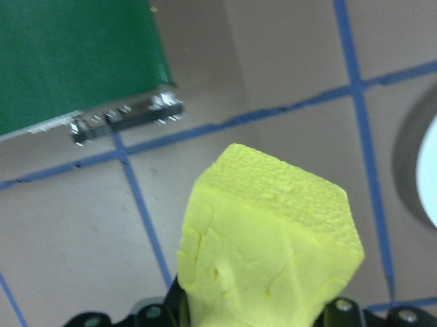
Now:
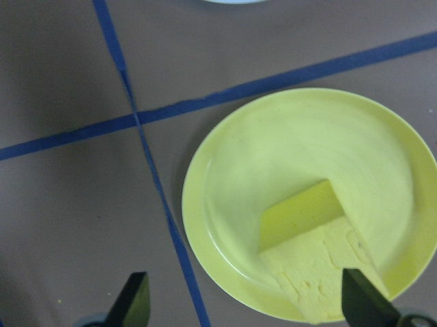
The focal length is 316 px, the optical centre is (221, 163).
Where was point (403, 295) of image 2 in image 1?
out of view
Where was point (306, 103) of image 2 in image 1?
out of view
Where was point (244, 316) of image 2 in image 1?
out of view
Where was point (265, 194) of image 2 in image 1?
out of view
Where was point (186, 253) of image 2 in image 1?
out of view
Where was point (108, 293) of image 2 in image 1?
out of view
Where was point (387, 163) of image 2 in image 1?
out of view
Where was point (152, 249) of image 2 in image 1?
out of view
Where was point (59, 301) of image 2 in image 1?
out of view
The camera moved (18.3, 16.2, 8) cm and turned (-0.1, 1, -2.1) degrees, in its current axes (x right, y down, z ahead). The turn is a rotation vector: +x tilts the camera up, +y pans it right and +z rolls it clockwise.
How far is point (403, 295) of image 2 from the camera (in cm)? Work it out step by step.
Match in image 1: out of view, so can't triangulate
Depth by eye ≈ 26.7 cm
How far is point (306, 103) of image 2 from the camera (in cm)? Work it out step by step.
Match in image 1: out of view, so can't triangulate
Depth by eye ≈ 22.9 cm
